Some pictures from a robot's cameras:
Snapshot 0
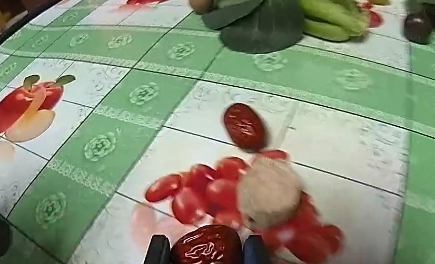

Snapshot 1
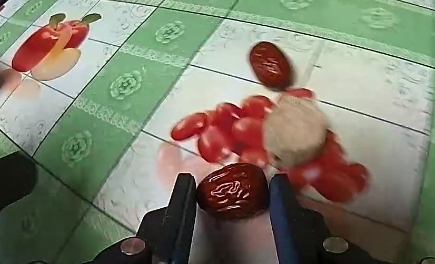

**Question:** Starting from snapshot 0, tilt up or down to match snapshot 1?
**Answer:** down

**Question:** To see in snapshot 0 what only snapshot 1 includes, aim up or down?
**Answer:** down

